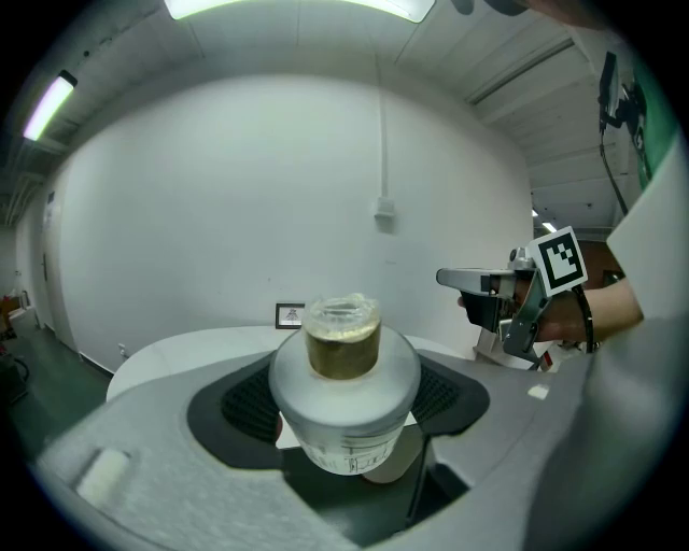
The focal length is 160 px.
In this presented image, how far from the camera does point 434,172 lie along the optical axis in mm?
821

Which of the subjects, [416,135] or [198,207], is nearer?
[198,207]

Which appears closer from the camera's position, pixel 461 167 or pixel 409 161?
pixel 409 161

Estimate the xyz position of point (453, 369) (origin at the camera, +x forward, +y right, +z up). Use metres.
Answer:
(0.070, 0.058, -0.052)

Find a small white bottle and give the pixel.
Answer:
(345, 398)

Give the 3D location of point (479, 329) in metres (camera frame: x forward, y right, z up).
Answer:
(1.057, 1.092, -0.458)

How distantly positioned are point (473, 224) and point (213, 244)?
153.0 cm

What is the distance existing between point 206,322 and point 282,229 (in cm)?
59.6

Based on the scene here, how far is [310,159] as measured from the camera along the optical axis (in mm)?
672

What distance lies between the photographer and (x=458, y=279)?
0.198 meters

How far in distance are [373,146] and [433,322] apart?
1.075 m

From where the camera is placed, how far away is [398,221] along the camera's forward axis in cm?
80.0

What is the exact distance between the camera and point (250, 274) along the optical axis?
2.210ft

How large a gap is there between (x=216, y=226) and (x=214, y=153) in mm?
385

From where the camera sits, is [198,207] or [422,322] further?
[422,322]

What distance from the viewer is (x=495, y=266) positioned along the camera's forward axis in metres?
1.032

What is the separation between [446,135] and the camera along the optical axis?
0.819m

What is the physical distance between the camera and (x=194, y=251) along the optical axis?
23.57 inches
